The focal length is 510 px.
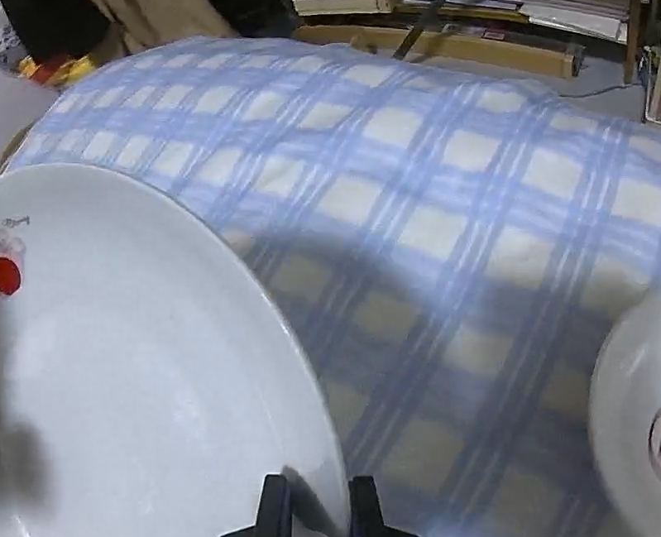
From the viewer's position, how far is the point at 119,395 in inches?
5.61

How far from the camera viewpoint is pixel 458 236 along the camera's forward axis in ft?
0.85

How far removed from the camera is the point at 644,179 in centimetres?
24.0

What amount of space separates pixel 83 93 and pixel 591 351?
531 millimetres

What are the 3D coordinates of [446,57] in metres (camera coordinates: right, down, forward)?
(0.229, -0.430, 0.947)

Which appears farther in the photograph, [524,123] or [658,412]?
[524,123]

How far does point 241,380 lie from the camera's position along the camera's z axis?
12.6 cm

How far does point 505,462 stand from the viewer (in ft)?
0.63

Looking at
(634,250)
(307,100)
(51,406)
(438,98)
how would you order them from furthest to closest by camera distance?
(307,100) > (438,98) > (634,250) > (51,406)

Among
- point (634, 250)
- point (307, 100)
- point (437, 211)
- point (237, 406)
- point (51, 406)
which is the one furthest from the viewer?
point (307, 100)

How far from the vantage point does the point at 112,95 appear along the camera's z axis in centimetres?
44.7

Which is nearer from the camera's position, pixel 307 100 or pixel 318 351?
pixel 318 351

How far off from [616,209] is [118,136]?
1.216 ft

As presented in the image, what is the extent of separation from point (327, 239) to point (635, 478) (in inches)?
7.58

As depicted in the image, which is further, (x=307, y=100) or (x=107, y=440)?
(x=307, y=100)

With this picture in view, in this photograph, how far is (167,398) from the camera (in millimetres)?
137

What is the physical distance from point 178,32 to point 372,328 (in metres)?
1.02

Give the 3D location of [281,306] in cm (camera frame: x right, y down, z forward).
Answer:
(-2.5, 2.0, 26.4)

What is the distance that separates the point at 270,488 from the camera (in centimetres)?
10.6

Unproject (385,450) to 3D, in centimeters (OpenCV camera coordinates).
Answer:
(2.4, 7.9, 21.1)

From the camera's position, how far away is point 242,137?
339mm

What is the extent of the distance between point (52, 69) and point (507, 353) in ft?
3.76

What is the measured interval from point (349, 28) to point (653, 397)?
954mm
